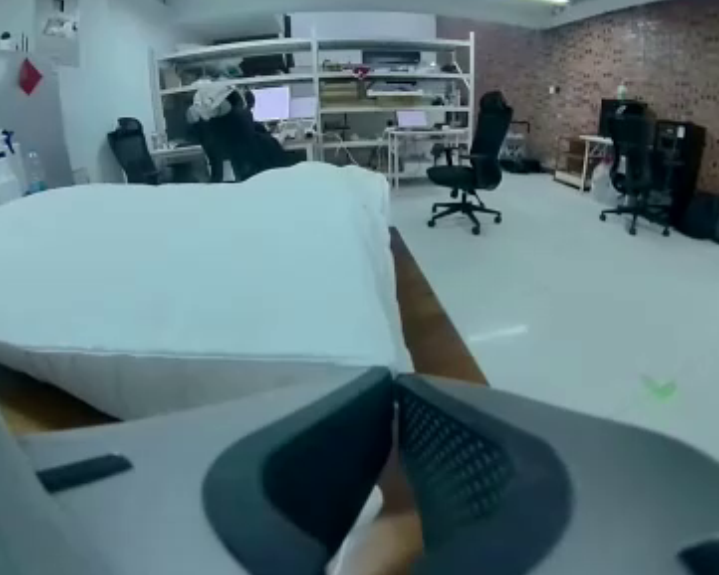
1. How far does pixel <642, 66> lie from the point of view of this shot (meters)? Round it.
about 1.8 metres
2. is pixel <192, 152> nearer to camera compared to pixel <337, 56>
yes
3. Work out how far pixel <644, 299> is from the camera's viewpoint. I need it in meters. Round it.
about 1.3 metres
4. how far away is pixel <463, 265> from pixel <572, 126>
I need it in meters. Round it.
about 3.4 metres
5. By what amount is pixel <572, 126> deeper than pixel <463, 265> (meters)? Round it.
about 1.3 metres
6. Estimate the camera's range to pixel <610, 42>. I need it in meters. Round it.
about 2.1 metres
